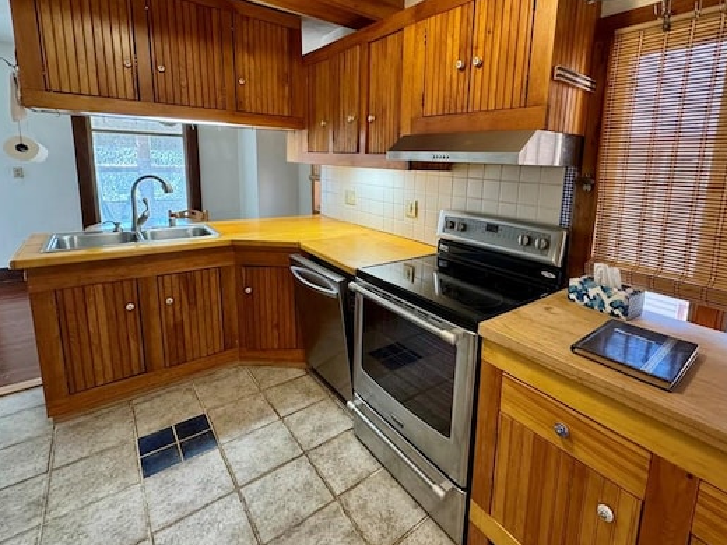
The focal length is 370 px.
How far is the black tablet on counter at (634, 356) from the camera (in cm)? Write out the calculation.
Edge pixels: (583, 336), (688, 371)
Actual span ≈ 31.1 cm
Span in pixels = √((688 - 583)² + (371 - 336)²) = 111 px
Distance from the camera = focal length × actual span / span in pixels = 370 × 31.1 / 111 = 103.7 cm
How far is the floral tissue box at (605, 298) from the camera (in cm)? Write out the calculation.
Edge pixels: (567, 288), (642, 307)
Actual span ≈ 28.2 cm
Span in pixels = √((642 - 567)² + (307 - 288)²) = 77 px
Distance from the camera = focal length × actual span / span in pixels = 370 × 28.2 / 77 = 135.5 cm
